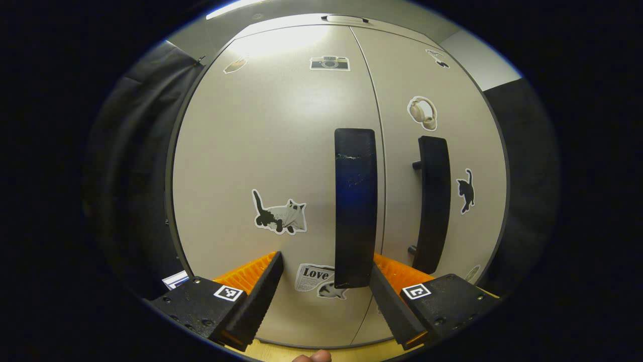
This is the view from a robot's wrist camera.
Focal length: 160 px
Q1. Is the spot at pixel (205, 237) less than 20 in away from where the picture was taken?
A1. yes

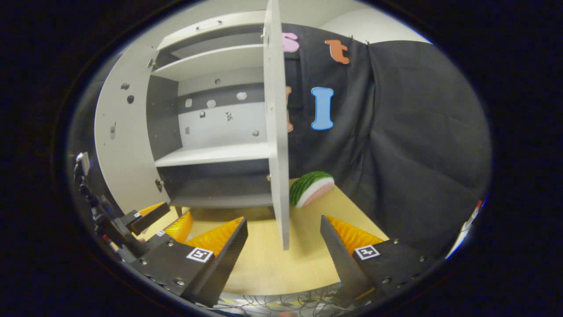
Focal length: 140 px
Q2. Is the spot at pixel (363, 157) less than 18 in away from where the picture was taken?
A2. no

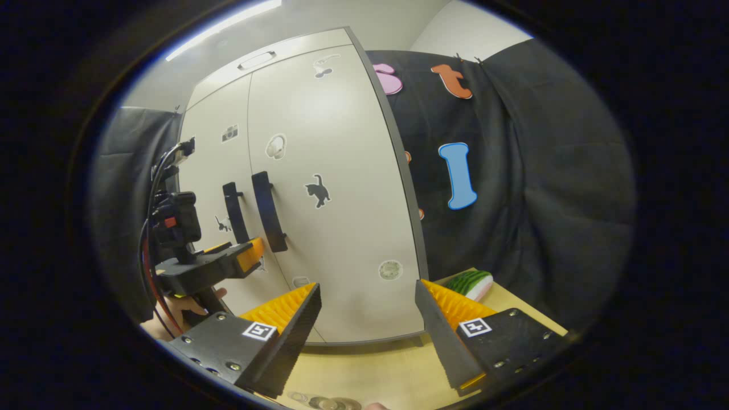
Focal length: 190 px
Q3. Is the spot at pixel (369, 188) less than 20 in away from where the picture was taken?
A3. yes

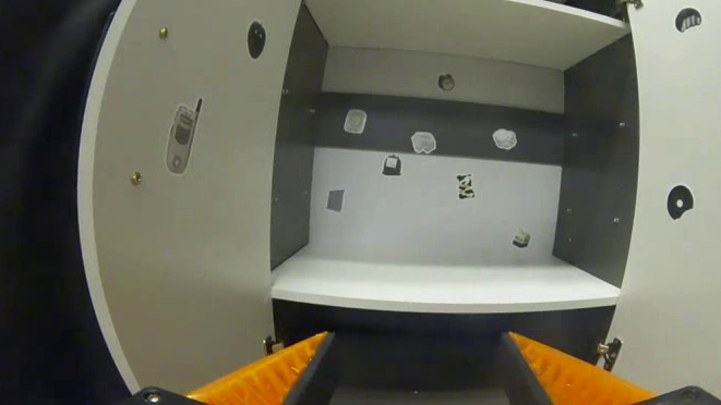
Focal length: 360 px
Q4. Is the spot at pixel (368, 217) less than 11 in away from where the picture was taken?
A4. no

